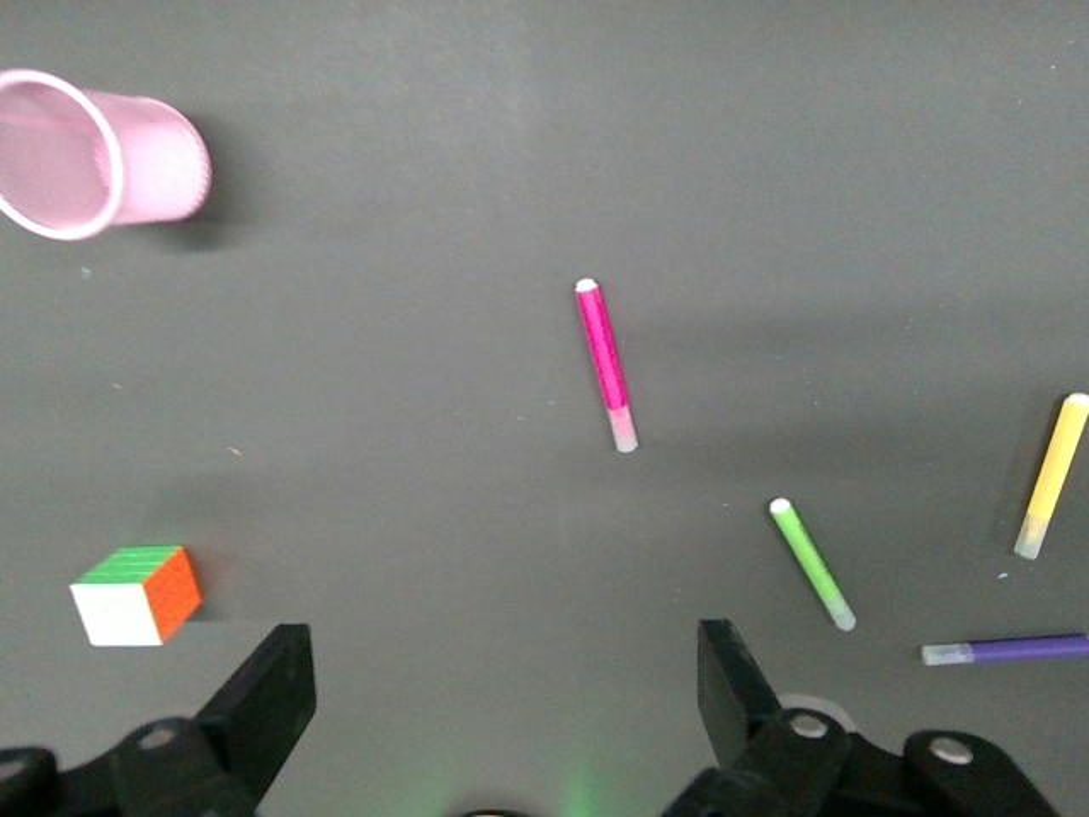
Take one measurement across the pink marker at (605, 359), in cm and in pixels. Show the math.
Physical size ≈ 13.5 cm
Endpoints: (585, 279), (630, 452)
Apparent size = √((630 − 585)² + (452 − 279)²) = 179 px
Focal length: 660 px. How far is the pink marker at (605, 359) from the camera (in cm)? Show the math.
Depth = focal length × physical size ÷ apparent size = 660 × 13.5 ÷ 179 = 49.8 cm
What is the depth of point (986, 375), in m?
0.469
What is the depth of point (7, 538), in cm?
58.8
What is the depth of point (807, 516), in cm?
51.9
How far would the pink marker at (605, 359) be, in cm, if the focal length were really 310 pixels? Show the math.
Depth = focal length × physical size ÷ apparent size = 310 × 13.5 ÷ 179 = 23.4 cm
